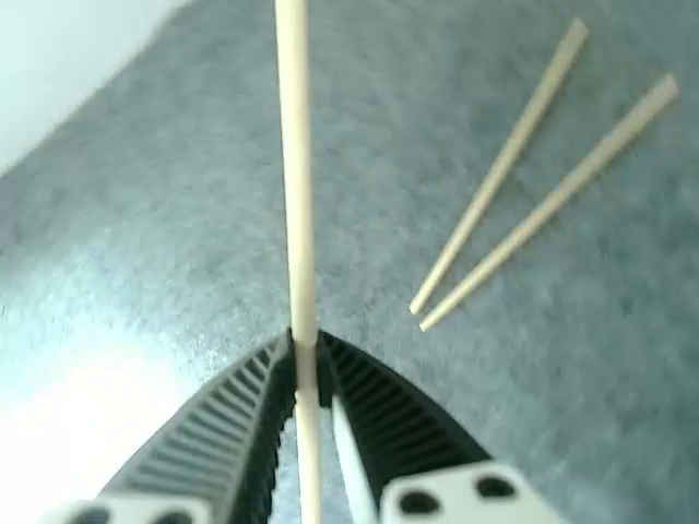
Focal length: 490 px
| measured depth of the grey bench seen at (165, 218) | 38.5 centimeters |
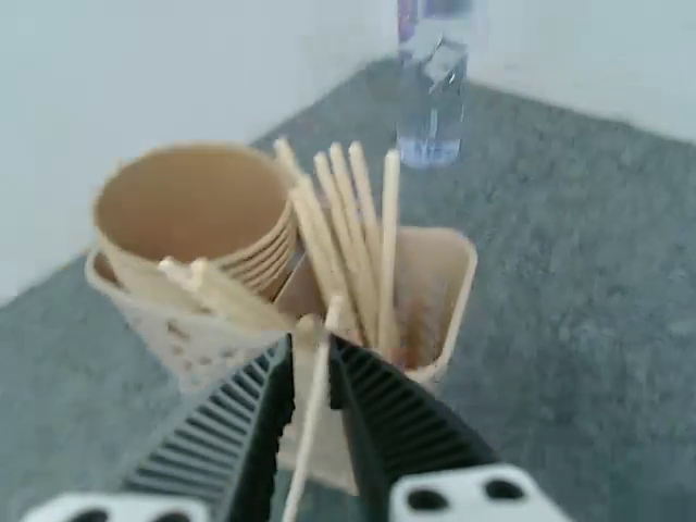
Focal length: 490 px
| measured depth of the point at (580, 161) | 46.9 centimeters |
